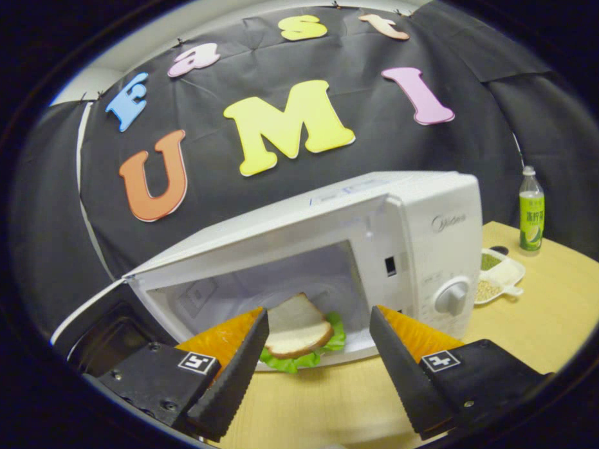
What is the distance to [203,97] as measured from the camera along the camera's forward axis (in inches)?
21.17

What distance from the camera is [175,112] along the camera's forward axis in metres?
0.54

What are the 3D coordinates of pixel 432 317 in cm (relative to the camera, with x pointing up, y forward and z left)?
(-10.7, 15.7, -13.4)

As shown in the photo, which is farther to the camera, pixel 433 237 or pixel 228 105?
pixel 228 105

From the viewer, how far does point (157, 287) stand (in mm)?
207

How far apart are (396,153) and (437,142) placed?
17.7cm

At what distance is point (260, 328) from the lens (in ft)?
0.40

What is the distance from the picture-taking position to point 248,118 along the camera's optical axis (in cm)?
55.6

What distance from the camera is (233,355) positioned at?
0.257 feet

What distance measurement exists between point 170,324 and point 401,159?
0.70 meters

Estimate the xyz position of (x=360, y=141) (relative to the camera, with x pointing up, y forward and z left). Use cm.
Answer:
(28.4, 55.0, -17.8)

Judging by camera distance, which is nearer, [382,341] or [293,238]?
[382,341]

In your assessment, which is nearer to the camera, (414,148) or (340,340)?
(340,340)

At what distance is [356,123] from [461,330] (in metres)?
0.64

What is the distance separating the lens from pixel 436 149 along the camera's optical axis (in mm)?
523

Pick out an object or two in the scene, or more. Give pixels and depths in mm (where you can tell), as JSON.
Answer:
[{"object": "desk", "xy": [542, 329]}, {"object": "microwave oven", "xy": [347, 252]}, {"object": "sandwich", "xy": [297, 332], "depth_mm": 255}, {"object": "control knob", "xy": [453, 296], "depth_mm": 143}, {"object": "green bottle", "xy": [531, 211]}, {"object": "divided white dish", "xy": [495, 273]}]

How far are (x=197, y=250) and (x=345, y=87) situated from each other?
2.248 feet

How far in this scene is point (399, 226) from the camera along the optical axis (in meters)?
0.14
